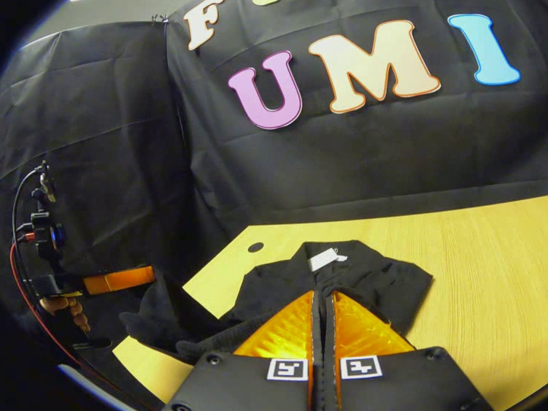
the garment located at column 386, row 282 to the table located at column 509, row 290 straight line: 23.4 centimetres
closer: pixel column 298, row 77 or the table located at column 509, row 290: the table located at column 509, row 290
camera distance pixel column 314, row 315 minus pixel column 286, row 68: -62.5 centimetres
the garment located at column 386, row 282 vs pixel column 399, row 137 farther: pixel column 399, row 137
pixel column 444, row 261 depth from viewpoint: 37.1 centimetres
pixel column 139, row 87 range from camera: 84.6 centimetres
